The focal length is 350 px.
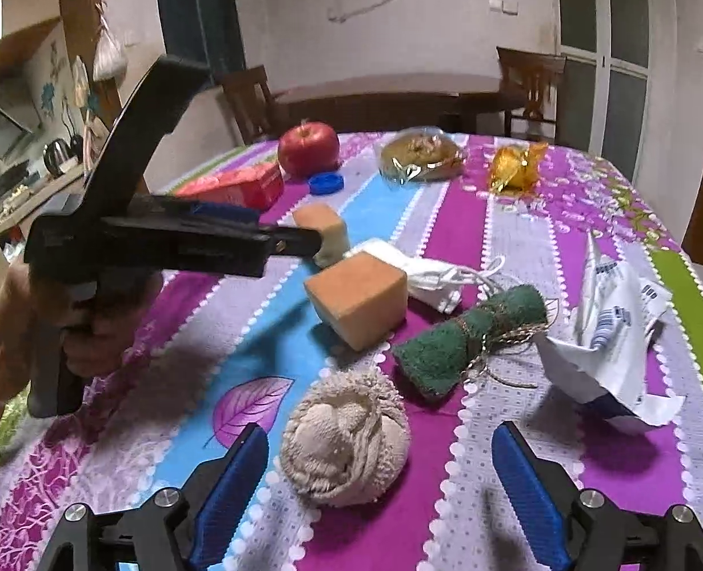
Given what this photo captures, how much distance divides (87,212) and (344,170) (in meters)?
0.37

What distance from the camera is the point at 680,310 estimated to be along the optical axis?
0.17 metres

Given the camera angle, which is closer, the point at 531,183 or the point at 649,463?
the point at 649,463

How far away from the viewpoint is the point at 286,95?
144.8 cm

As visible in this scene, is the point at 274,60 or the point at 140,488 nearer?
the point at 140,488

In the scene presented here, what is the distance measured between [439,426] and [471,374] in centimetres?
3.4

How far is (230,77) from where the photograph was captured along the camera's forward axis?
1679mm

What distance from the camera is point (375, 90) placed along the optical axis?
114.8 centimetres

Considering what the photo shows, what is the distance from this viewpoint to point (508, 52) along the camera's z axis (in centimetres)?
159.4

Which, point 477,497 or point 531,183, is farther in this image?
point 531,183

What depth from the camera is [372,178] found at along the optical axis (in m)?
0.41

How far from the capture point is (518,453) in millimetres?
86

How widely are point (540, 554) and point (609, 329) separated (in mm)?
100

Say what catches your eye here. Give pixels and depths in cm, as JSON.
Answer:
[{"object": "orange-yellow foil wrapper", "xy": [516, 168], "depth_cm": 33.3}, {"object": "balled beige cloth", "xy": [348, 440], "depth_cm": 10.3}, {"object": "blue bottle cap", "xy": [326, 181], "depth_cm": 40.0}]

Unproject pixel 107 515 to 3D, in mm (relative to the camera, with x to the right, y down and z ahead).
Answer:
(-66, 56, 60)

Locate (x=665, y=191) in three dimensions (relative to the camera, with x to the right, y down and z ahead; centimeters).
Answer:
(200.7, -71.7, 155.7)

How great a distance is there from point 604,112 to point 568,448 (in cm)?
251.2

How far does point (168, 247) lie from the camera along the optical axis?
0.14m
